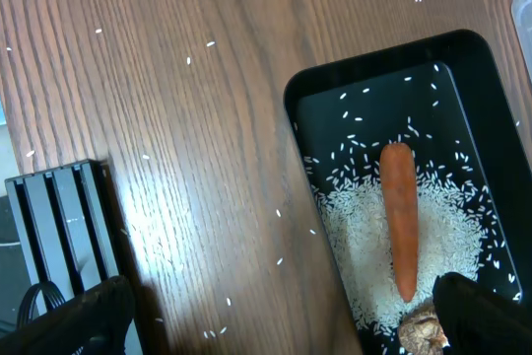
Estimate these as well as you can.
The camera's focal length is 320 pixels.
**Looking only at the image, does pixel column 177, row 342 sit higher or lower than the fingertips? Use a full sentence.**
In the image, pixel column 177, row 342 appears lower than the fingertips.

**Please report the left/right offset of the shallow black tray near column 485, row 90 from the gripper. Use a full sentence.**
Taken left-right from the claw, the shallow black tray near column 485, row 90 is located 175 millimetres right.

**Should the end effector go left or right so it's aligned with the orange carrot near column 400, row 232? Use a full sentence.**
To grasp the orange carrot near column 400, row 232, the jaws have to slide right.

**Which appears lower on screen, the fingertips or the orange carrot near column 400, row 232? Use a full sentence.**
In the image, the fingertips appear lower than the orange carrot near column 400, row 232.

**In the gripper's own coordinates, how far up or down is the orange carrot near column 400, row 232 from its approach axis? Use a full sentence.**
The up/down move of the end effector in its own frame that lines it up with the orange carrot near column 400, row 232 is 86 millimetres down.

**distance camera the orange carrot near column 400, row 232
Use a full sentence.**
The orange carrot near column 400, row 232 appears at a camera distance of 267 millimetres.

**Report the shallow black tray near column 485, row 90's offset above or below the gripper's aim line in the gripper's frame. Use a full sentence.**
Seen from the wrist camera, the shallow black tray near column 485, row 90 sits off the gripper axis vertically, at 19 millimetres up.

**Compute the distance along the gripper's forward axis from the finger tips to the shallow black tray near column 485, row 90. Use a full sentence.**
In the gripper's forward direction, the gap from the tips to the shallow black tray near column 485, row 90 measures 212 millimetres.

